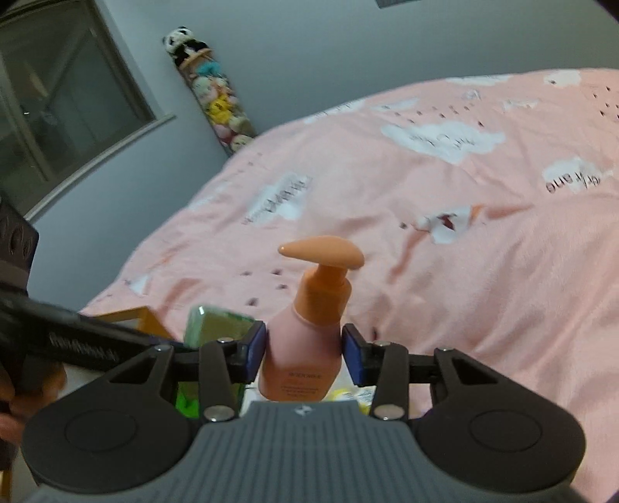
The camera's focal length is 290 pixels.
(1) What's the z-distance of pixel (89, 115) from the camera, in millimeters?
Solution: 1202 millimeters
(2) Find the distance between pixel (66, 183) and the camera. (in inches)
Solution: 40.3 inches
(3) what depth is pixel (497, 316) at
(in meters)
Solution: 0.146 meters
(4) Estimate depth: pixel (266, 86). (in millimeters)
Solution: 1736 millimeters
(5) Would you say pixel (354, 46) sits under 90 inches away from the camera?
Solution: yes
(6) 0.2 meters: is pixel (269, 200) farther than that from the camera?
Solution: yes
